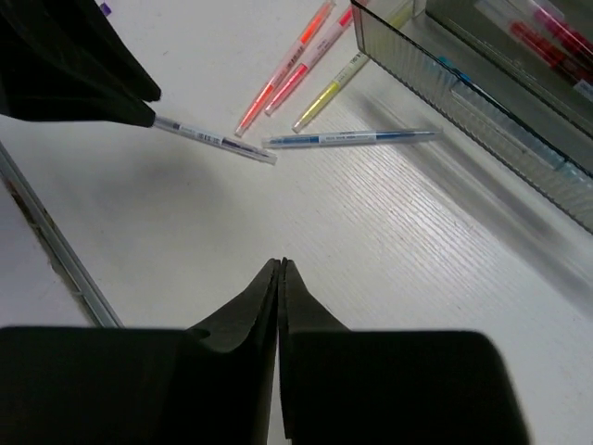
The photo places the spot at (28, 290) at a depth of 36.1 centimeters.
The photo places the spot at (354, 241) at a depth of 29.9 centimeters.
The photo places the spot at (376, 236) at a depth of 29.6 centimeters.
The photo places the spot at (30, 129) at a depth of 40.0 centimeters.
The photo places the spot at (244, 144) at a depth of 33.0 centimeters.
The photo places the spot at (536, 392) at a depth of 25.4 centimeters.
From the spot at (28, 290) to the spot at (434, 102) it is 40.8 centimeters.
